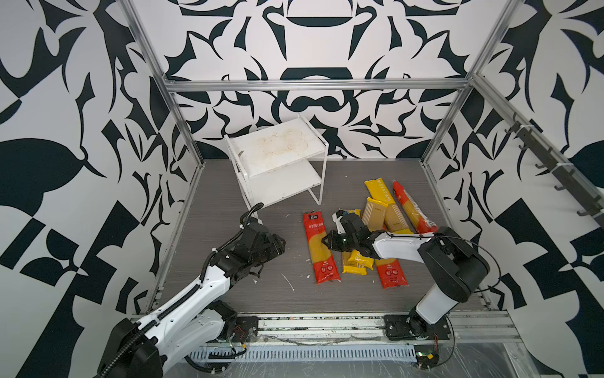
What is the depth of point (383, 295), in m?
0.82
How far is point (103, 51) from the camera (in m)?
0.68
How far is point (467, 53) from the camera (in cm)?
89.3
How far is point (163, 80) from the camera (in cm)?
92.7
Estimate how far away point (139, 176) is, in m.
0.83
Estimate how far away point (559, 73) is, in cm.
63.4
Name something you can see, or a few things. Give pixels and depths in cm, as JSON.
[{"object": "aluminium cage frame", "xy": [586, 184], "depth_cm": 56.0}, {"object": "white slotted cable duct", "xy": [279, 352], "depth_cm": 72.1}]
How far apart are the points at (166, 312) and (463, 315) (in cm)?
88.1
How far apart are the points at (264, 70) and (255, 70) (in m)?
0.03
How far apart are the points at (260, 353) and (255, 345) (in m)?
0.03
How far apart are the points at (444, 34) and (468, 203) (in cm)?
64.2
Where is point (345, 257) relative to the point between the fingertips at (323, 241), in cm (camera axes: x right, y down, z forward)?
7.8, 4.7, -4.8
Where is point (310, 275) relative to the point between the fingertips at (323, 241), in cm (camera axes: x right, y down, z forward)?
-5.3, 10.5, -6.8
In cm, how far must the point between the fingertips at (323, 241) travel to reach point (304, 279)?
16.0
